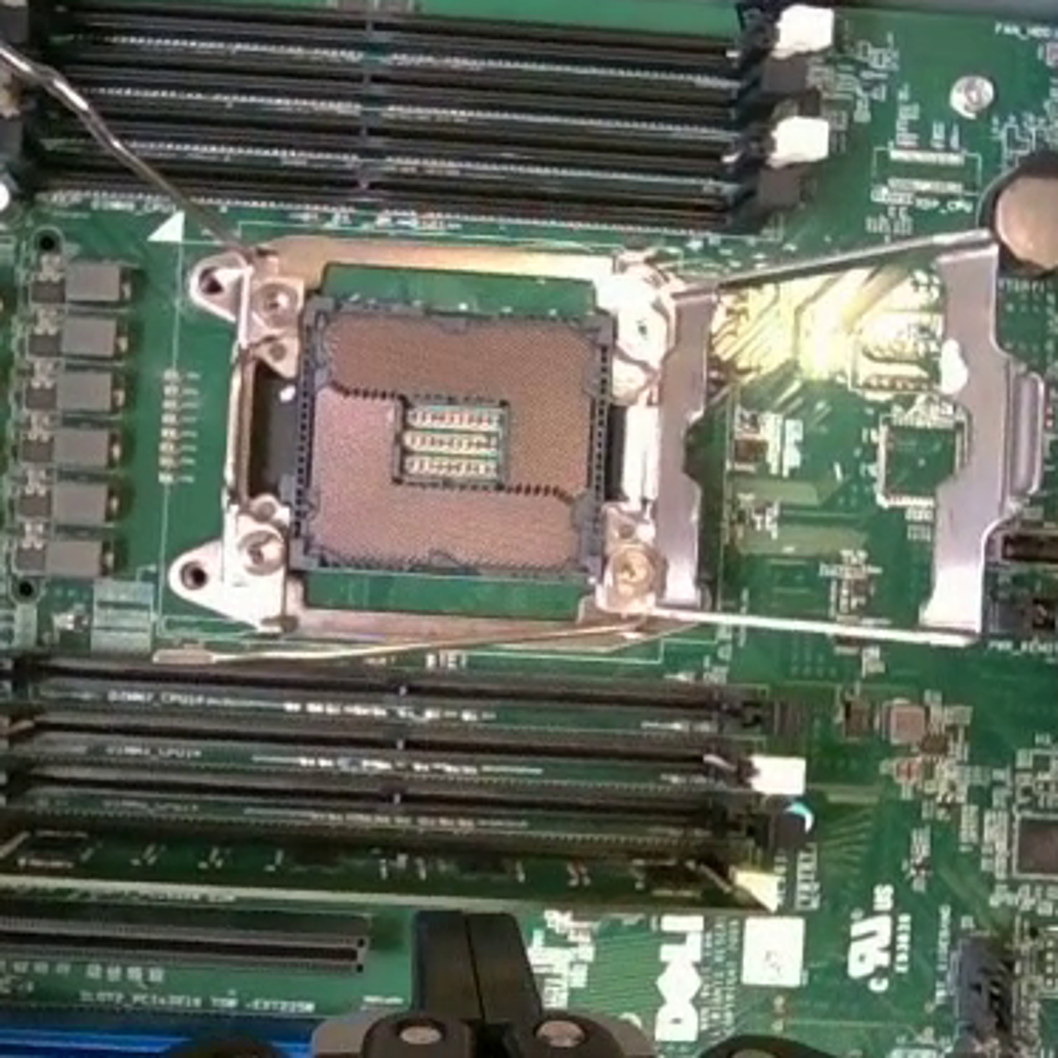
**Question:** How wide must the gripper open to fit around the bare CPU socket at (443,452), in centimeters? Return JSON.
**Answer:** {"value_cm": 5.6}

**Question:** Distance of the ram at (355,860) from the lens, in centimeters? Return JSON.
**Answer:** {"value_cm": 20.1}

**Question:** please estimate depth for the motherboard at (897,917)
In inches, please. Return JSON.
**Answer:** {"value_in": 8.5}

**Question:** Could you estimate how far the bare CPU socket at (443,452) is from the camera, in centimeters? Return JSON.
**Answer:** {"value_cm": 21.6}

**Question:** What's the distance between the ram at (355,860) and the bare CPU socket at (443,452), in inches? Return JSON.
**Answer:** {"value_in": 3.1}

